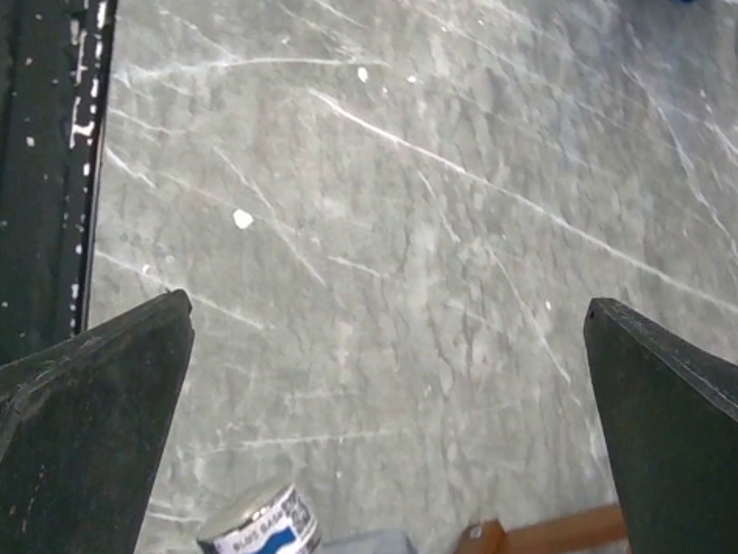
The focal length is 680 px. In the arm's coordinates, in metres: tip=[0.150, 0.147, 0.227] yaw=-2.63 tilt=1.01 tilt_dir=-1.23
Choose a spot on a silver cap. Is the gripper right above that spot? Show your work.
Silver cap: at (258, 539)
Spot straight below the gripper: (297, 309)
Error right in the image ≈ -0.024 m
Error up in the image ≈ -0.067 m
Image right, in the arm's axes = (cos(yaw), sin(yaw)) = (cos(-2.63), sin(-2.63)) = (-0.872, -0.490)
Image up, in the arm's axes = (-sin(yaw), cos(yaw)) = (0.490, -0.872)
Move = error right × image right + error up × image up = -0.024 × (-0.872, -0.490) + (-0.067) × (0.490, -0.872) = (-0.012, 0.070) m
Goal = tip + move = (0.150, 0.147) + (-0.012, 0.070) = (0.138, 0.217) m
Distance to move = √((-0.012)² + 0.070²) = 0.071 m
Lined up (within 0.02 m)? 0.071 ≥ 0.02, so no
